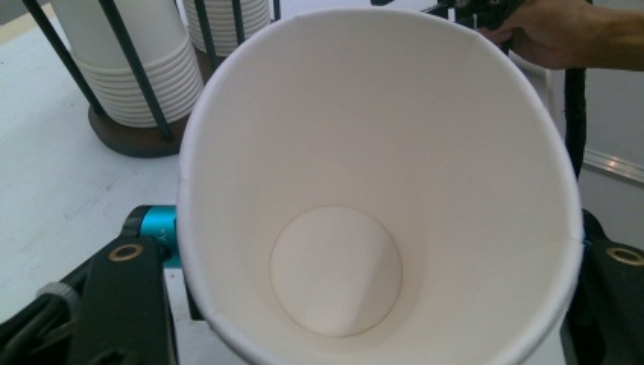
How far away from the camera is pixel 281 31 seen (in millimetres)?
85

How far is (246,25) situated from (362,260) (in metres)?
0.236

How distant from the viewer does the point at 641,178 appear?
1.045m

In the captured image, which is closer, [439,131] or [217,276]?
[217,276]

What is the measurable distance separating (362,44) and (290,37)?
0.066 ft

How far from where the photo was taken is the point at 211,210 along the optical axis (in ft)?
0.254

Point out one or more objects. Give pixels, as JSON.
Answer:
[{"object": "cup", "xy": [380, 174]}]

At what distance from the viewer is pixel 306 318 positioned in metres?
0.122

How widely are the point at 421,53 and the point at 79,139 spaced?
0.861ft

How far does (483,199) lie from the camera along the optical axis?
0.292 ft

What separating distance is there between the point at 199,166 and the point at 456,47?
0.235 ft

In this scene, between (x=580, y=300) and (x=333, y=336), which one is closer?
(x=580, y=300)

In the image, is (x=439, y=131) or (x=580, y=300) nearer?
(x=580, y=300)

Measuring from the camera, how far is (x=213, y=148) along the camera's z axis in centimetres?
7.8

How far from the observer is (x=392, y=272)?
13.2cm

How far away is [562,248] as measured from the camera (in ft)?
0.217

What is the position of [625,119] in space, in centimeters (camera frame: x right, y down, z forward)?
(110.4, -23.1, 119.4)

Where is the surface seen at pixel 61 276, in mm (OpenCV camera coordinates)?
(-148, 53, 185)
